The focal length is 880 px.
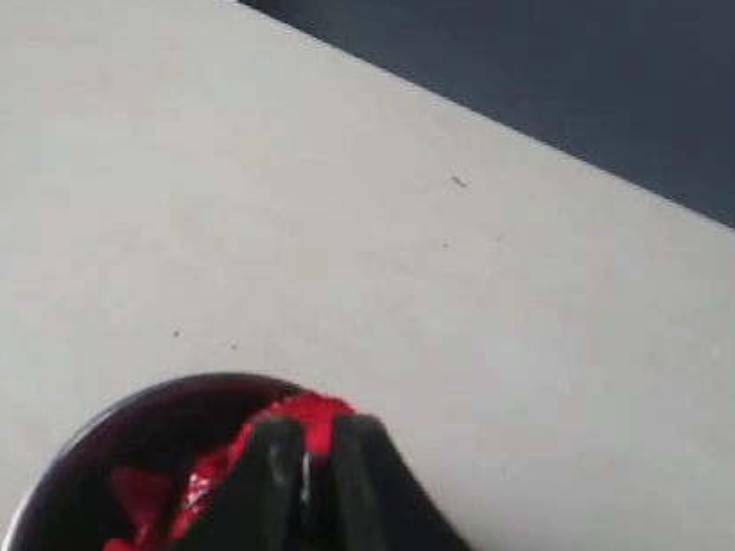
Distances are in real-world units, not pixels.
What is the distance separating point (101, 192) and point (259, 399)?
0.12m

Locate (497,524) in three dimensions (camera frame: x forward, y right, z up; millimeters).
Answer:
(213, 30, -58)

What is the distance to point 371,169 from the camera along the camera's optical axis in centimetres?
25.7

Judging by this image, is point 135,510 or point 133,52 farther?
point 133,52

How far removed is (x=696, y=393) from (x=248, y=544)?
0.572ft

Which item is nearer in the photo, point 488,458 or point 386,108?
point 488,458

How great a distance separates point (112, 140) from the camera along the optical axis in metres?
0.26

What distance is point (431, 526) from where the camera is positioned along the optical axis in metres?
0.09

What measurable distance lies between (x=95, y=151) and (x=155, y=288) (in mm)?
49

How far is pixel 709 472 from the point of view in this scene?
22.1 cm

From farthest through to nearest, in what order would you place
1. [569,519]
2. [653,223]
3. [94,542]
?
[653,223] > [569,519] > [94,542]

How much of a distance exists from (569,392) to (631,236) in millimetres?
51

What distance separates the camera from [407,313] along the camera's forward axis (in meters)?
0.24

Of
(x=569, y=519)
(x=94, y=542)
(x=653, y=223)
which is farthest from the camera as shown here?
(x=653, y=223)

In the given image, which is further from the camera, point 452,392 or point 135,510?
point 452,392

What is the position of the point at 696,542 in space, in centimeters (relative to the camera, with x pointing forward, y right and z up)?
(21.4, 7.6, -6.2)

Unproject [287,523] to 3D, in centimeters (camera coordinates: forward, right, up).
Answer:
(9.0, -0.8, -2.5)

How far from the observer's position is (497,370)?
0.23 metres

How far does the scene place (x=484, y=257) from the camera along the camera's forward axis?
9.66 inches

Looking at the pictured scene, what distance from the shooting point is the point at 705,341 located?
0.778ft

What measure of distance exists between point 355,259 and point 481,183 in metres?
0.04

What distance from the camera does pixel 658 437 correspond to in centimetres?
22.5

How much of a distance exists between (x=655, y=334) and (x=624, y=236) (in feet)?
0.10
